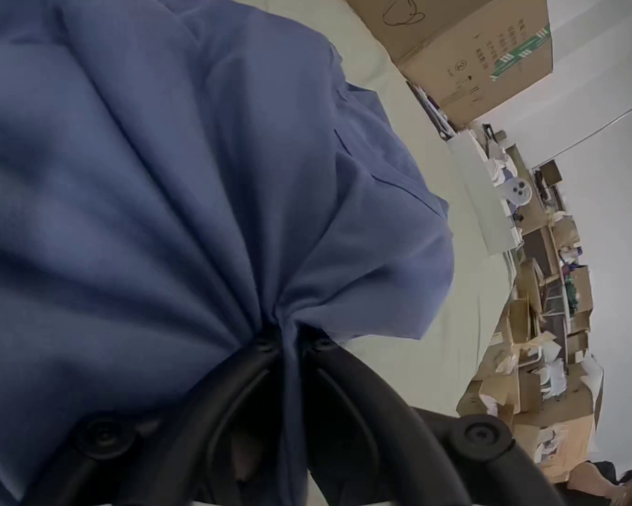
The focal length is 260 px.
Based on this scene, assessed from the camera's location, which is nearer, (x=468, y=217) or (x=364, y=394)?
(x=364, y=394)

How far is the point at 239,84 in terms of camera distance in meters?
0.100

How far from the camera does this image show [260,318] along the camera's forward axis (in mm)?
102

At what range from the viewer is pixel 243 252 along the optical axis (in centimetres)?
9.9

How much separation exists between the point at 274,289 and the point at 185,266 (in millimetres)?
36

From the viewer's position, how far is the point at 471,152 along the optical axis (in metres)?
0.493

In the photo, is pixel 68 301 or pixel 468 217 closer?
pixel 68 301

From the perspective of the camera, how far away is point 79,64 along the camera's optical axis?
0.190 ft

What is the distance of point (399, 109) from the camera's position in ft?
1.118

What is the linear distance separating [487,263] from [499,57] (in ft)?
1.967

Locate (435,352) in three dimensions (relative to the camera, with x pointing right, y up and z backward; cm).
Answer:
(10.2, -8.7, -20.3)

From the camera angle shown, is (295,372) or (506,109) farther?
(506,109)

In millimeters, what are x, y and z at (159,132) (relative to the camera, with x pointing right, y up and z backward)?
(-59, 44, -80)

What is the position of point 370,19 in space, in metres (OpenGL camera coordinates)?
(0.174, 0.644, -0.534)

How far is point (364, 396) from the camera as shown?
68 mm

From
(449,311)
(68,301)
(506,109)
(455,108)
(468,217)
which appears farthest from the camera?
(506,109)

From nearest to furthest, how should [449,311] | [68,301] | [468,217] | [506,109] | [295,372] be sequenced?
[68,301] < [295,372] < [449,311] < [468,217] < [506,109]

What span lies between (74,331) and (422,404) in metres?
0.212

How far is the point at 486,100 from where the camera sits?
70.1cm

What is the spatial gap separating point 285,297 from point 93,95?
4.50 inches

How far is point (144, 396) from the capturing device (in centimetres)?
7.0

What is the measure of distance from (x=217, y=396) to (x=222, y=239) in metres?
0.055

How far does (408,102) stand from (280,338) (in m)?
0.473
